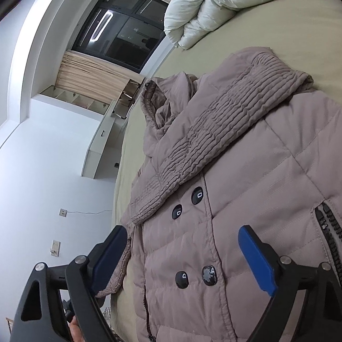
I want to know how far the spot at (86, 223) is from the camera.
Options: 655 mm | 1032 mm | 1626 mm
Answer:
1626 mm
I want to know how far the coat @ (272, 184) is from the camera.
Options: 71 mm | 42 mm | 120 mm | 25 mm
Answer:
120 mm
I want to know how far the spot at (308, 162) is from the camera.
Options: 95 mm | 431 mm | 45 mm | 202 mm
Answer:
95 mm
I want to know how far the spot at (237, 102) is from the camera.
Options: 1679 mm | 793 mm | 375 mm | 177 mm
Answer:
177 mm
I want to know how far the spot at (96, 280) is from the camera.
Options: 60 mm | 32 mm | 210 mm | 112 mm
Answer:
60 mm
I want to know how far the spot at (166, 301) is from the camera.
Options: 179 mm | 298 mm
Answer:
179 mm
